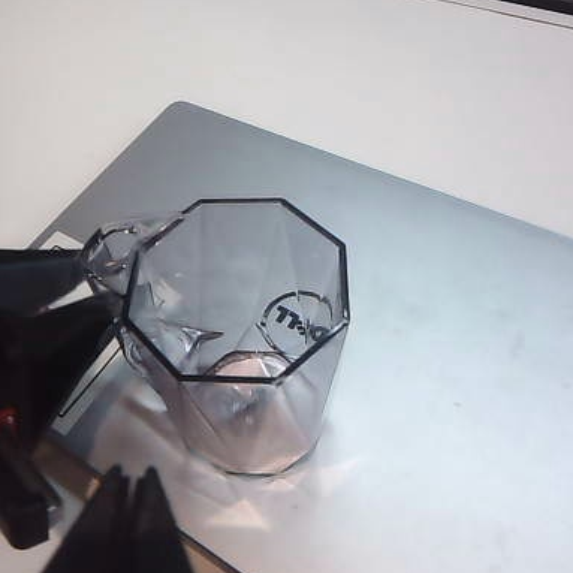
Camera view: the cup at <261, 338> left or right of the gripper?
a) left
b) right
b

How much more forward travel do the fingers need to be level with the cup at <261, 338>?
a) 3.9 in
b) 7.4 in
b

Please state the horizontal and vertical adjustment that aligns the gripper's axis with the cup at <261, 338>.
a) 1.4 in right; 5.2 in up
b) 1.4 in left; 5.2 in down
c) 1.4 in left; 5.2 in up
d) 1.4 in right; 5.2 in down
d

